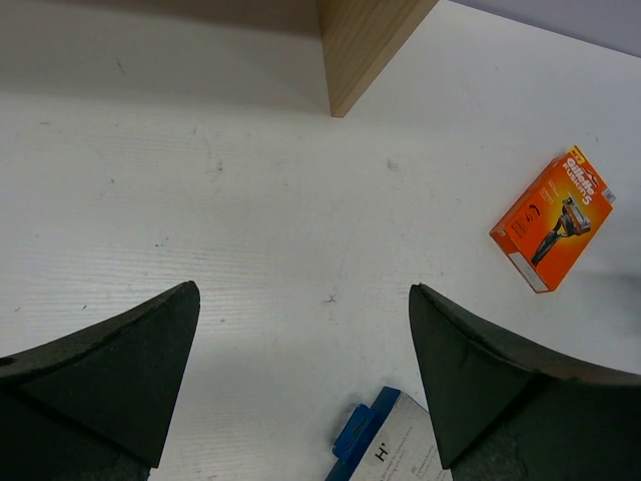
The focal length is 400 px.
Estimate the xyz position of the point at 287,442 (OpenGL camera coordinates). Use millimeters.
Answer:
(-28, -178, -353)

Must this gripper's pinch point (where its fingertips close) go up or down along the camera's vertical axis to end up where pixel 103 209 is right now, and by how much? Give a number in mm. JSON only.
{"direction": "up", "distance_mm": 48}

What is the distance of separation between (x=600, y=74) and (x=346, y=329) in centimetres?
60.2

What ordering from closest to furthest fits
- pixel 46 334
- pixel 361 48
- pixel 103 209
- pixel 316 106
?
pixel 46 334, pixel 103 209, pixel 361 48, pixel 316 106

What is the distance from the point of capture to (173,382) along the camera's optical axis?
12.5 cm

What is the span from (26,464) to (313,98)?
0.422 m

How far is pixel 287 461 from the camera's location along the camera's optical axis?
0.350 m

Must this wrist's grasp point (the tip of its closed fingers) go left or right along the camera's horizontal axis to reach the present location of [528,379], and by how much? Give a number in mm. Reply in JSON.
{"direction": "right", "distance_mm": 41}

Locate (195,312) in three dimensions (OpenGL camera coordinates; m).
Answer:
(-0.046, -0.025, -0.148)

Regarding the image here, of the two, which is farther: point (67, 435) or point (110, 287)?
point (110, 287)

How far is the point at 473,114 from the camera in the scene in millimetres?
512

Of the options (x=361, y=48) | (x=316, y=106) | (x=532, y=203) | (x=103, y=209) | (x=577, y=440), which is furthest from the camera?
(x=532, y=203)

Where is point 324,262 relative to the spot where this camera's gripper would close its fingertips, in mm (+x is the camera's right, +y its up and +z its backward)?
(11, 0, -251)

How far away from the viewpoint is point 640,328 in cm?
53.8

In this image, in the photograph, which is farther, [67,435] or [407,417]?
[407,417]

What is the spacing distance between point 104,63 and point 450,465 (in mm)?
421

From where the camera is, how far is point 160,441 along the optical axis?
115 mm

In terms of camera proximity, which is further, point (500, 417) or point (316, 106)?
point (316, 106)

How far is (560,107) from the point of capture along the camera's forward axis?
0.575m

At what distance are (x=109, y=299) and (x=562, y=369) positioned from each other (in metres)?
0.340

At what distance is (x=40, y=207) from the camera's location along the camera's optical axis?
0.325m

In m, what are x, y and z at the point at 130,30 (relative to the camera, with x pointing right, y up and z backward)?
(-0.183, 0.209, -0.380)

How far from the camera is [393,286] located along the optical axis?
1.383 ft

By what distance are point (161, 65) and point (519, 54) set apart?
0.494m

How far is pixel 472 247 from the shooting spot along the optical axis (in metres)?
0.468

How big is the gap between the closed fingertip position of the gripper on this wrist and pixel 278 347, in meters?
0.235

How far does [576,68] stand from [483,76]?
0.198m
